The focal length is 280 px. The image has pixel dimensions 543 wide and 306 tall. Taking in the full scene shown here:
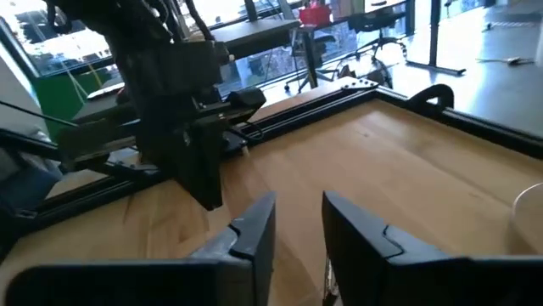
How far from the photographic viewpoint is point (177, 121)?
0.767 feet

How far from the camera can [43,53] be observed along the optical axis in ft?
7.610

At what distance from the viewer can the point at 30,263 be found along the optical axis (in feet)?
1.311

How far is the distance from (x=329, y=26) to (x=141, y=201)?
2.399 meters

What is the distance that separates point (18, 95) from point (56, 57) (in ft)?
1.588

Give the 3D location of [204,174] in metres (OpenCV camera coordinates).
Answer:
(-0.064, 0.018, 0.246)

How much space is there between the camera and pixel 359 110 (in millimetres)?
576

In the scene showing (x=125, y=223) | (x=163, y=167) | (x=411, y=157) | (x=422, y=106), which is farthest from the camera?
(x=422, y=106)

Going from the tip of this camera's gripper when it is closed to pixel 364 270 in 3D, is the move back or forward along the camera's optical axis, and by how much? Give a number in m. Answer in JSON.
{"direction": "back", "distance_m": 0.043}

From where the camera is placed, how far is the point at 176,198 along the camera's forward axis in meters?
0.454

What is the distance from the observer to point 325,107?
23.03 inches

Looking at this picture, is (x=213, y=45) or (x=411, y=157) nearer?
(x=213, y=45)

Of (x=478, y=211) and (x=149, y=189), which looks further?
(x=149, y=189)

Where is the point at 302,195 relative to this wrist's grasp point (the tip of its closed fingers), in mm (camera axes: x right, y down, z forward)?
(26, 40, 278)

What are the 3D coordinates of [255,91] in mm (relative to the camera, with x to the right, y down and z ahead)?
(-21, -64, 278)

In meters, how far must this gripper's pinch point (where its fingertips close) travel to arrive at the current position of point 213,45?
0.153

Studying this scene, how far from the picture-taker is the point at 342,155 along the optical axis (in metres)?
0.447

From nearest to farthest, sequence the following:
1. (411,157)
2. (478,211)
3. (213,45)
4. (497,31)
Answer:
1. (213,45)
2. (478,211)
3. (411,157)
4. (497,31)

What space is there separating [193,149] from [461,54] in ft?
11.968

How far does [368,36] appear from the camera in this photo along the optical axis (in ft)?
11.432

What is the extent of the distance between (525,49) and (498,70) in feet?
1.470

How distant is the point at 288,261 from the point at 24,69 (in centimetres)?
298.6

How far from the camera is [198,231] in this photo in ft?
1.227

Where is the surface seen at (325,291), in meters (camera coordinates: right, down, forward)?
(0.046, 0.131, 0.261)

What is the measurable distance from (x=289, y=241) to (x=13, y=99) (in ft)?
8.833

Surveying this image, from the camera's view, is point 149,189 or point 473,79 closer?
point 149,189

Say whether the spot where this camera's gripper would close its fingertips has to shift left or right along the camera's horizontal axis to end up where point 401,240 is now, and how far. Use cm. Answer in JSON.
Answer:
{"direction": "right", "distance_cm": 1.9}
